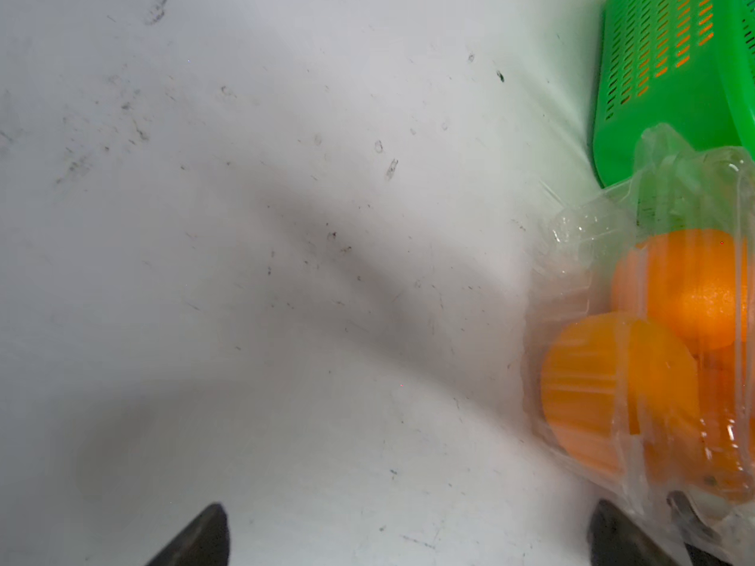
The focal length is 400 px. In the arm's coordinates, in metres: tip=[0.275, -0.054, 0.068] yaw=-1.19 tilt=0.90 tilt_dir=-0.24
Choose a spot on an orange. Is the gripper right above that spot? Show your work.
Orange: pixel (617, 372)
Going straight down, the gripper lands at: (309, 478)
Error right in the image ≈ 0.111 m
Error up in the image ≈ 0.033 m
Image right, in the arm's axes = (cos(yaw), sin(yaw)) = (cos(-1.19), sin(-1.19)) = (0.372, -0.928)
Image up, in the arm's axes = (-sin(yaw), cos(yaw)) = (0.928, 0.372)
Move = error right × image right + error up × image up = 0.111 × (0.372, -0.928) + 0.033 × (0.928, 0.372) = (0.072, -0.091) m
Target = tip + move = (0.275, -0.054) + (0.072, -0.091) = (0.347, -0.145) m
Length of the move = √(0.072² + (-0.091)²) = 0.116 m
Lined up (within 0.02 m)? 0.116 ≥ 0.02, so no
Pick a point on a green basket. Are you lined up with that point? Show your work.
Green basket: pixel (716, 24)
Going straight down, the gripper lands at: (309, 478)
Error right in the image ≈ 0.157 m
Error up in the image ≈ 0.187 m
Image right, in the arm's axes = (cos(yaw), sin(yaw)) = (cos(-1.19), sin(-1.19)) = (0.372, -0.928)
Image up, in the arm's axes = (-sin(yaw), cos(yaw)) = (0.928, 0.372)
Move = error right × image right + error up × image up = 0.157 × (0.372, -0.928) + 0.187 × (0.928, 0.372) = (0.232, -0.076) m
Target = tip + move = (0.275, -0.054) + (0.232, -0.076) = (0.507, -0.130) m
Length of the move = √(0.232² + (-0.076)²) = 0.244 m
Lined up (within 0.02 m)? 0.244 ≥ 0.02, so no
